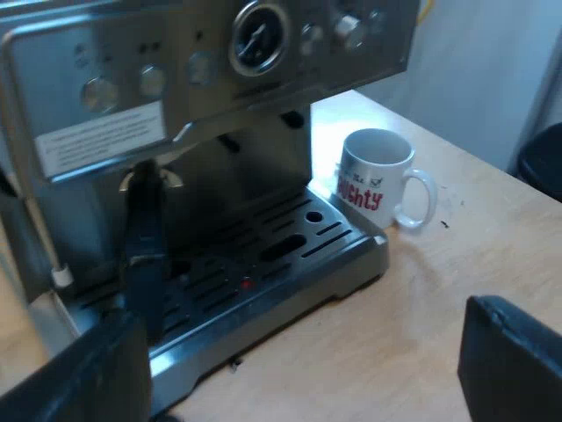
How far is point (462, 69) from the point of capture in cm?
145.7

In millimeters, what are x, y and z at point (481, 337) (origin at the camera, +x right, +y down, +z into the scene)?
(39, 23, 109)

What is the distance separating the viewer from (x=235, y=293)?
46.7 cm

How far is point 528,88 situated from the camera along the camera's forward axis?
1.332 m

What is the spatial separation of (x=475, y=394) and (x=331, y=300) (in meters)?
0.432

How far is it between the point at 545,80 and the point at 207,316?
118.5 cm

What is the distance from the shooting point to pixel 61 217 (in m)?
0.415

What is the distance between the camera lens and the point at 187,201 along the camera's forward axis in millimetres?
504

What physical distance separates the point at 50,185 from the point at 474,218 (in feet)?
1.701

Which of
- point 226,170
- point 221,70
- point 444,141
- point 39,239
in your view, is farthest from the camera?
point 444,141

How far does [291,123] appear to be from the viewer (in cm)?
45.6

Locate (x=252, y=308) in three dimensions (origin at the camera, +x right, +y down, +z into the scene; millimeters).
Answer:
(-31, 72, 459)

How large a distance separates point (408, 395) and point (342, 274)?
12.2 cm

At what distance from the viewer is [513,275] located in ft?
1.934

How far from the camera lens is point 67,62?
25.8 cm

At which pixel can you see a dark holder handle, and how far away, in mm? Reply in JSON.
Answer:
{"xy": [145, 246], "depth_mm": 301}

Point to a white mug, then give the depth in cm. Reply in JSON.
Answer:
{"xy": [378, 176], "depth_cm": 57.6}

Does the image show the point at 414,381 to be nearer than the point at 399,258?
Yes

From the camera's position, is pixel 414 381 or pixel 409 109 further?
pixel 409 109
